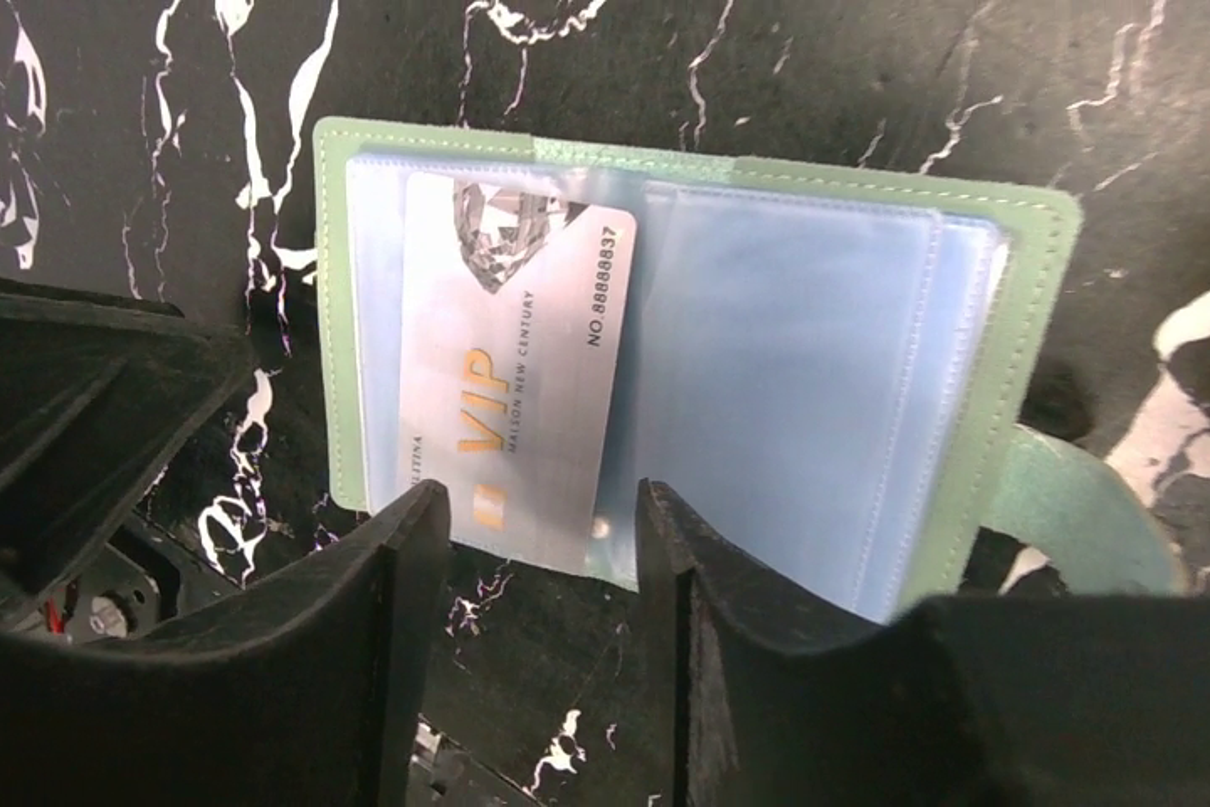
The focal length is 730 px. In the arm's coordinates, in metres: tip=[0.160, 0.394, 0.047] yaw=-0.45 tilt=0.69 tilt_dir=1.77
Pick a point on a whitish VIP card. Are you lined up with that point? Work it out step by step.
Whitish VIP card: at (518, 256)
Where the gripper would land if it went straight down: (582, 458)
Offset right in the picture ≈ -0.013 m
Offset up in the picture ≈ 0.046 m
Picture right, in the arm's axes = (cos(yaw), sin(yaw)) = (cos(-0.45), sin(-0.45)) = (0.900, -0.435)
Picture up, in the arm's axes = (-sin(yaw), cos(yaw)) = (0.435, 0.900)
Move = offset right · picture right + offset up · picture up = -0.013 · (0.900, -0.435) + 0.046 · (0.435, 0.900) = (0.008, 0.047) m
New position = tip + move = (0.160, 0.394) + (0.008, 0.047) = (0.168, 0.441) m
Length of the move = √(0.008² + 0.047²) = 0.048 m
Lined up (within 0.02 m)? 0.048 ≥ 0.02, so no
